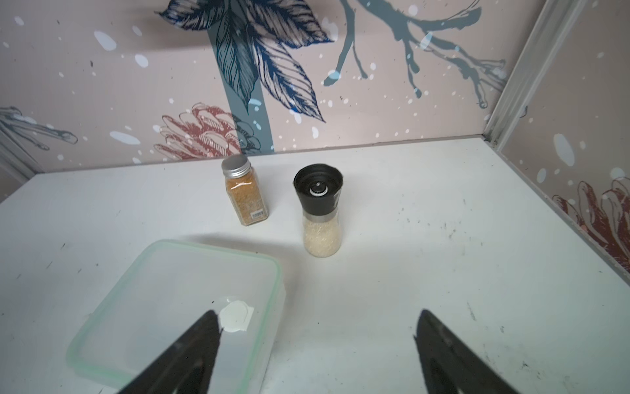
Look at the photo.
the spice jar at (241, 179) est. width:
5.0 centimetres
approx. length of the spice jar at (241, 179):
11.9 centimetres
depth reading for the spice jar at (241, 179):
35.9 centimetres
